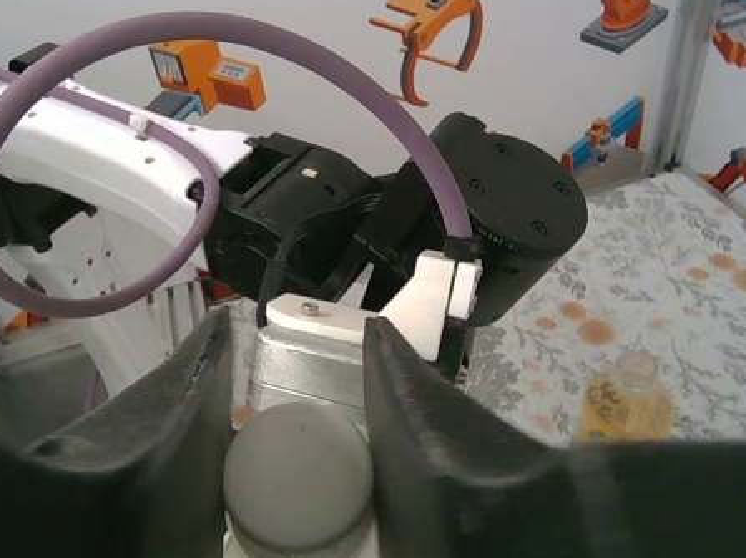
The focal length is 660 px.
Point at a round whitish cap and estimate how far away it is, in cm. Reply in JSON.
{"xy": [298, 479], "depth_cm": 10.8}
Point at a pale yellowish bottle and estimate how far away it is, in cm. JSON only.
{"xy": [630, 404], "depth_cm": 46.2}
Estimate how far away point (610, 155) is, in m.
1.00
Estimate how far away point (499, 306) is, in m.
0.27
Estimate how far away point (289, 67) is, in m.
0.79
